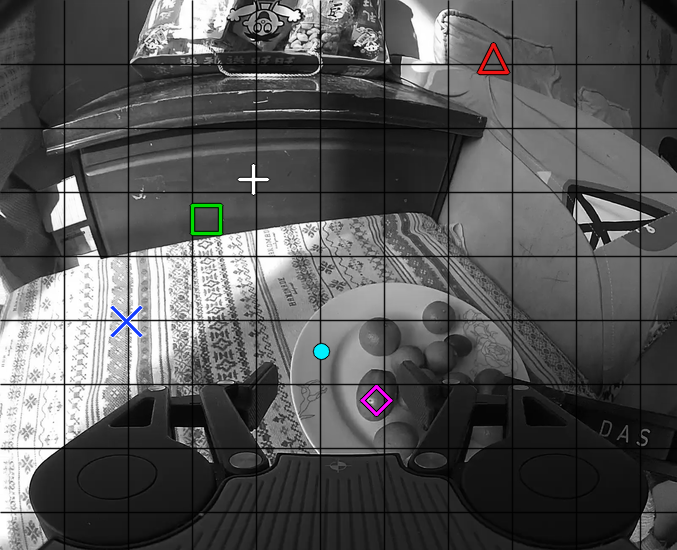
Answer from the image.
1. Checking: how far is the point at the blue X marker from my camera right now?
23.9 cm.
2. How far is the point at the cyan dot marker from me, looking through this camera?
24.1 cm.
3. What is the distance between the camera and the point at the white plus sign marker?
30.6 cm.
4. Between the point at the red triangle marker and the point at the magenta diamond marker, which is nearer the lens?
The point at the magenta diamond marker.
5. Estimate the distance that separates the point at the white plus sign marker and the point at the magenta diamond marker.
24.4 cm.
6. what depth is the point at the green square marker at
31.6 cm.
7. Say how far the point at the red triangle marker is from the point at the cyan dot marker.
65.5 cm.
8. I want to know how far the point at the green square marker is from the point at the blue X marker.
13.9 cm.
